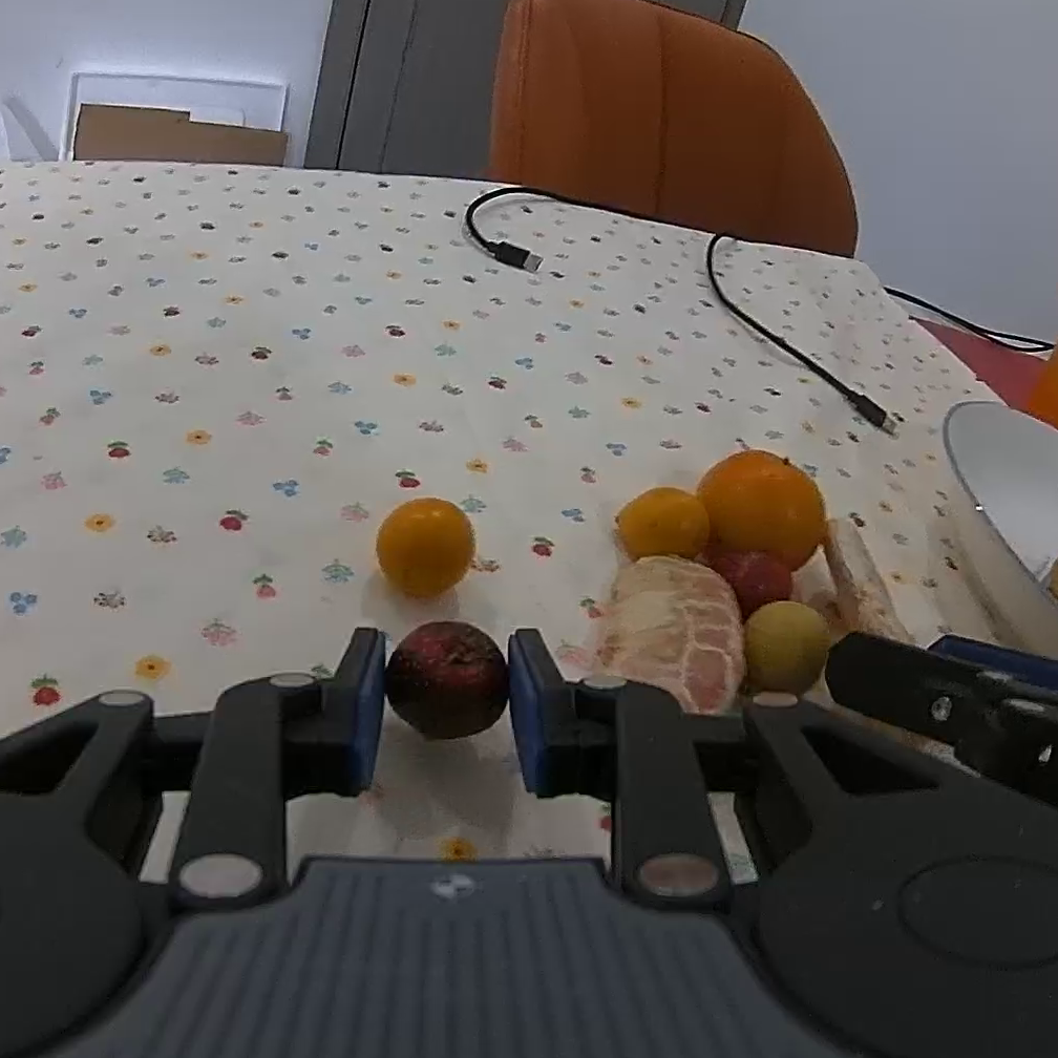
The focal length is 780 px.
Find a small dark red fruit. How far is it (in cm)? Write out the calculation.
Location: (447, 678)
Endpoints: (447, 621), (447, 740)
Apparent span = 740 - 621 = 119 px
Physical span ≈ 2.2 cm
Distance from the camera = focal length · physical span / apparent span = 780 · 2.2 / 119 = 14.4 cm
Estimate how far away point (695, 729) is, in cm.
9.3
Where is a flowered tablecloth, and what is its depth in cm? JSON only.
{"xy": [41, 393], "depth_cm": 23.3}
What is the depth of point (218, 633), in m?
0.179
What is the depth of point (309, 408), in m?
0.258
